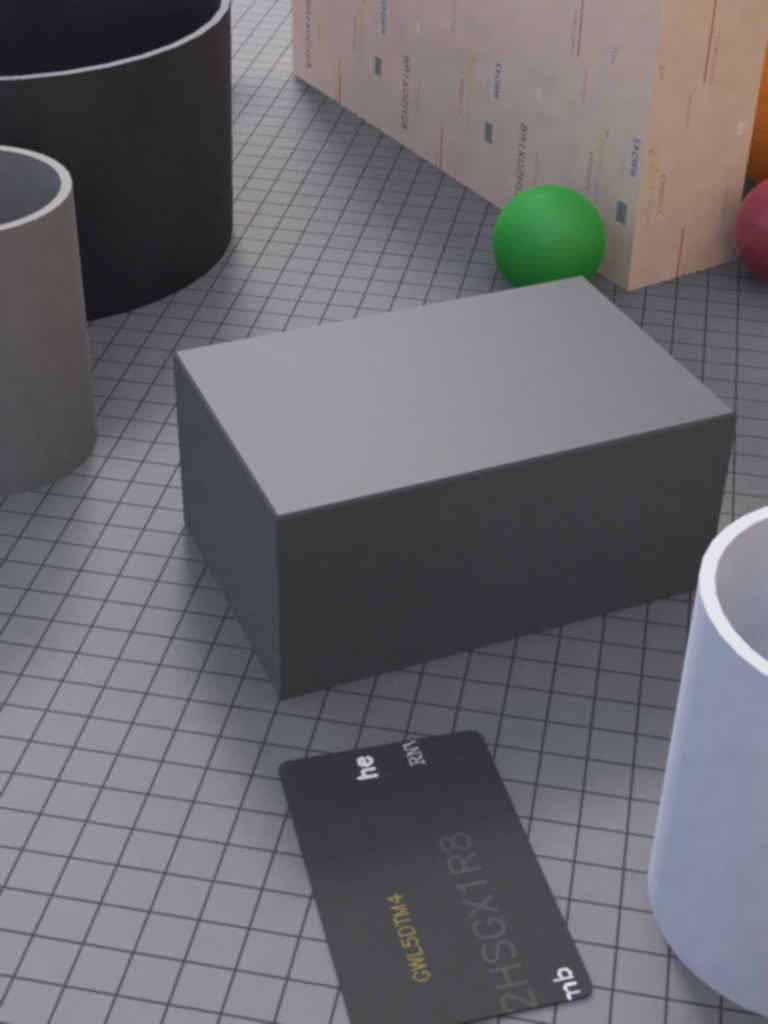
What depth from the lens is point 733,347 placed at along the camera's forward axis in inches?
22.89

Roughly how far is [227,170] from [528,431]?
0.25 metres

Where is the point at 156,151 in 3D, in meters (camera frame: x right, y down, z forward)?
(-0.081, -0.129, 0.568)

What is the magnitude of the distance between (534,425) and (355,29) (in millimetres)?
373

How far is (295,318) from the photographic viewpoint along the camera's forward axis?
0.59 meters

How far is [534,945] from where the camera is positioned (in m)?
0.36

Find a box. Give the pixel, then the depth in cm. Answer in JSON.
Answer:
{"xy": [445, 478], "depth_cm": 40.1}

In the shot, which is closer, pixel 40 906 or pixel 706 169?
pixel 40 906

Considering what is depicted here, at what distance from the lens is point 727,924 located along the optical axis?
0.34 m

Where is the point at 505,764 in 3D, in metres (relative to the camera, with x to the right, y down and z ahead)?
(0.031, 0.064, 0.404)

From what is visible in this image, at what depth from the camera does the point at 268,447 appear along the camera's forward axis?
0.41m

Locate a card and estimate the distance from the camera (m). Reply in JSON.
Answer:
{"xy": [429, 884], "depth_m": 0.371}

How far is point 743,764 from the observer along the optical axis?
313mm

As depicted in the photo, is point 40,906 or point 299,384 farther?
point 299,384

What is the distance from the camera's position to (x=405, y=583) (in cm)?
41.5

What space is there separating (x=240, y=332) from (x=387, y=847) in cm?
25.6

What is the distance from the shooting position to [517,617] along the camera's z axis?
1.441ft

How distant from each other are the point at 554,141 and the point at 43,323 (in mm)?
245

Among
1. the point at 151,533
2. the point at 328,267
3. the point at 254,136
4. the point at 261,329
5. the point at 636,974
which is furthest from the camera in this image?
the point at 254,136
